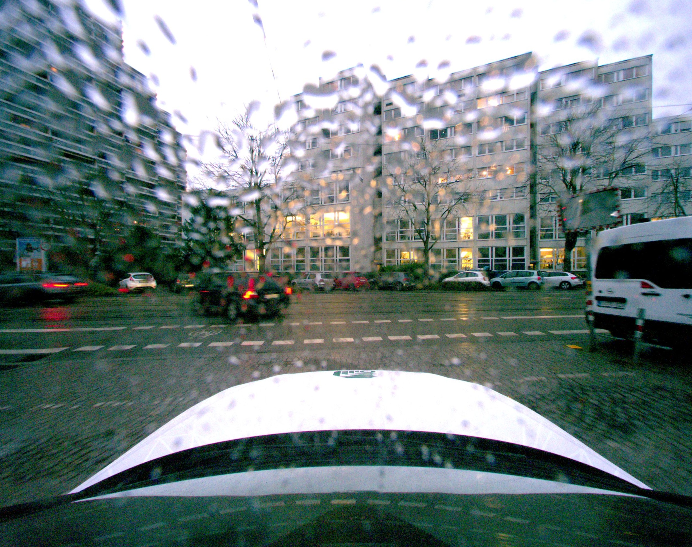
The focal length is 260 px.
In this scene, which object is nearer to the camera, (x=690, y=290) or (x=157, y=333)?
(x=690, y=290)

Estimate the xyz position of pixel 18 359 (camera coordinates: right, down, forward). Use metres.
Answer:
(-6.64, 1.72, 5.17)

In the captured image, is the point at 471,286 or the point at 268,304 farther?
the point at 471,286

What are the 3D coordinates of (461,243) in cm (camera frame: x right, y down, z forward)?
(1361, -347, 3179)

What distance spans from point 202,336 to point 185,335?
535 mm

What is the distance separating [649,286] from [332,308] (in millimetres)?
8599

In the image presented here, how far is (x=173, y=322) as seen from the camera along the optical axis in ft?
27.3

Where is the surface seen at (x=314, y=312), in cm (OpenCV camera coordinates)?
(-140, 151, 985)

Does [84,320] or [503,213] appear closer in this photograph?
[84,320]

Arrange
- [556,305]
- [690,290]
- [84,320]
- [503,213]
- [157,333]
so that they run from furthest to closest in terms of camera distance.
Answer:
[503,213] > [556,305] > [84,320] > [157,333] > [690,290]

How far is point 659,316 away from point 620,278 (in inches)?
35.8

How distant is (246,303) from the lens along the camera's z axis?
7789 mm

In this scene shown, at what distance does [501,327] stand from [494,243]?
27031mm

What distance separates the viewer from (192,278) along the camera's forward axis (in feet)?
61.1

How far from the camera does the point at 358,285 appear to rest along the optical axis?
64.4ft

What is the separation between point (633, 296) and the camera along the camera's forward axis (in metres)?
4.97

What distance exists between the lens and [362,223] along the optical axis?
100 feet

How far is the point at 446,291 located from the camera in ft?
61.8

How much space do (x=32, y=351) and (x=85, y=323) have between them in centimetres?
281

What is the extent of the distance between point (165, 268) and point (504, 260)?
35.8 meters

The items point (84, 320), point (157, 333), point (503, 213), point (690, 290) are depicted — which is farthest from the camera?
point (503, 213)

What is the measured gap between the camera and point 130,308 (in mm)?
11142

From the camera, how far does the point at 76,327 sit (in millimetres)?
7668
